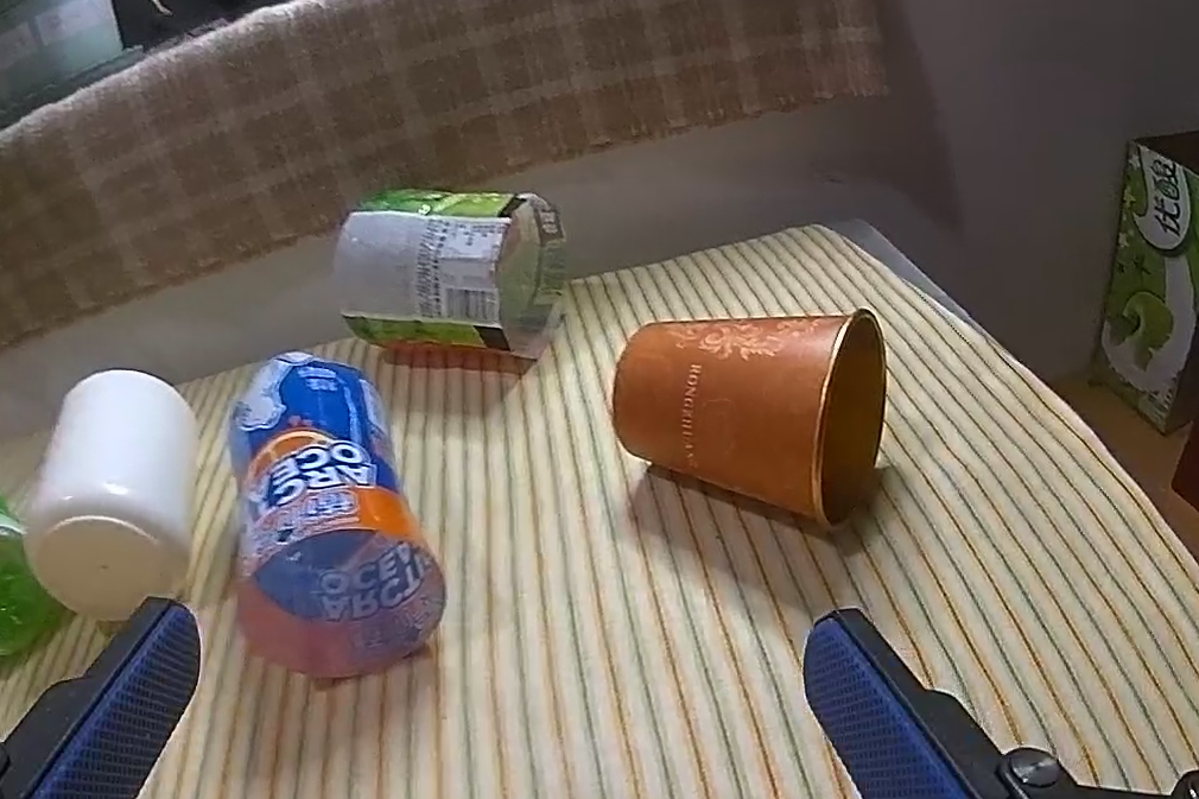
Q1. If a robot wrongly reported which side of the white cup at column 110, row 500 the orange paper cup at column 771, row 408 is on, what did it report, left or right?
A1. left

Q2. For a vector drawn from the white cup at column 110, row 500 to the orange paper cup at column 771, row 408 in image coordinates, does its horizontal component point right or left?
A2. right

